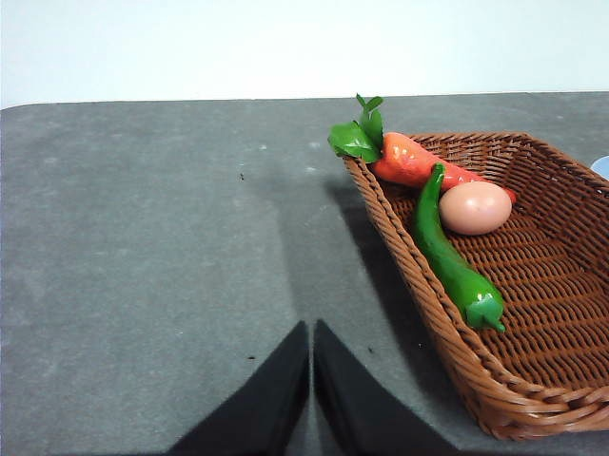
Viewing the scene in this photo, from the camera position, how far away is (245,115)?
2.186 ft

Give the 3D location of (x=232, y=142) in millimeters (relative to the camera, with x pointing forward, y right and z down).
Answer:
(574, -105, -115)

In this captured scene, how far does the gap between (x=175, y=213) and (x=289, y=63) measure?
0.405 metres

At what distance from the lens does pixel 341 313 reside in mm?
307

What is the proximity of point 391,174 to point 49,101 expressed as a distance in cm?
59.2

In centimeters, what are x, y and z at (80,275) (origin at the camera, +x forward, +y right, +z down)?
(33.4, -17.8, 3.7)

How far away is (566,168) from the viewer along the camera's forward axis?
37.9 cm

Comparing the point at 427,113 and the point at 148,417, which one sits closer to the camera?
the point at 148,417

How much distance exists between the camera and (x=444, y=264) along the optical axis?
28.1cm

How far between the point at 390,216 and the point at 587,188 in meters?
0.183

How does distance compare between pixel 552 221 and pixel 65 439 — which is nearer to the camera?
pixel 65 439

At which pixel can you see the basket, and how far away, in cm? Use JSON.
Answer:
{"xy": [456, 323], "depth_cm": 21.0}

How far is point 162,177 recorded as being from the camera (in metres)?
0.481

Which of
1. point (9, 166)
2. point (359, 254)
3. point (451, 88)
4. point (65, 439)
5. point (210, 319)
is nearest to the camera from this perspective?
point (65, 439)

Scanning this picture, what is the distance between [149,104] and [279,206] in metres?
0.396

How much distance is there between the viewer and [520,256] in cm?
34.7

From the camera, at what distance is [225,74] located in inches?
27.85

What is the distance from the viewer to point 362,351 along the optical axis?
10.91 inches
